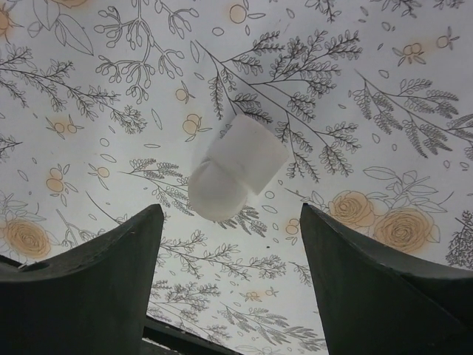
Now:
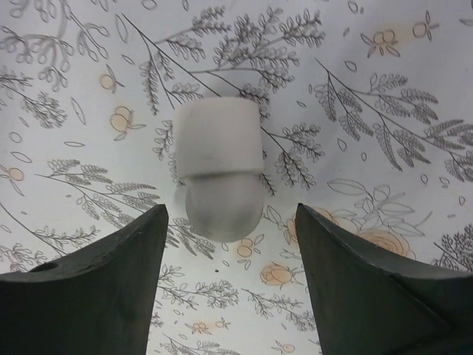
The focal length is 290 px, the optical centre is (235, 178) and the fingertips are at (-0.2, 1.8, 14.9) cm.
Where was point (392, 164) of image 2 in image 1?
[418, 153]
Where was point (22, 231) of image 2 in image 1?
[106, 219]
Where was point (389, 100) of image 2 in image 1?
[416, 100]
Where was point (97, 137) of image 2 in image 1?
[171, 140]
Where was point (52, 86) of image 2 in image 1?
[136, 100]
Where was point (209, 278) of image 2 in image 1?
[261, 253]
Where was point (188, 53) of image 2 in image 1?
[249, 69]
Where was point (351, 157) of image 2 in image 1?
[383, 148]
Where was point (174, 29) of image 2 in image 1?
[238, 50]
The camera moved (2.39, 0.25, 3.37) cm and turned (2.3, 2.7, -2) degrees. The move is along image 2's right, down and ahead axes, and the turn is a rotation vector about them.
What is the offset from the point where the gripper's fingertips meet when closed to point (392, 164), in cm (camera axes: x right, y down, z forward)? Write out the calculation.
In image 1: (418, 153)
Lens distortion: small
Corrected for the turn = (418, 153) rotated by (-2.3, -2.7, 2) degrees = (400, 171)
Shift in x = 400 - 392 = 8 px, too small to triangulate
Estimated depth ≈ 14.7 cm
Right of the camera = (x - centre x) · depth / focal length = (392 - 235) · 14.7 / 290 = 8.0 cm
Down from the camera = (y - centre y) · depth / focal length = (164 - 178) · 14.7 / 290 = -0.7 cm
From the fingertips = (right, down, depth) - fingertips = (8.0, -0.7, 14.7) - (-0.2, 1.8, 14.9) = (8.2, -2.5, -0.2) cm
Between the fingers? no
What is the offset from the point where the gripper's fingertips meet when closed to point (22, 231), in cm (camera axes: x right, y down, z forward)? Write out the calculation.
In image 1: (106, 219)
Lens distortion: small
Corrected for the turn = (106, 219) rotated by (-2.3, -2.7, 2) degrees = (87, 227)
Shift in x = 87 - 22 = 65 px
Pixels from centre = 87 - 235 = -148 px
Depth = (focal length · move right - pixels from centre · move ahead) / shift = (290 · 2.39 - (-148) · 3.37) / 65 = (693.1 - (-498.76)) / 65 = 1191.86 / 65 = 18.3 cm
Right of the camera ≈ -13.6 cm
Down from the camera ≈ 3.4 cm
From the fingertips = (right, down, depth) - fingertips = (-13.6, 3.4, 18.3) - (-0.2, 1.8, 14.9) = (-13.4, 1.6, 3.4) cm
Between the fingers? no
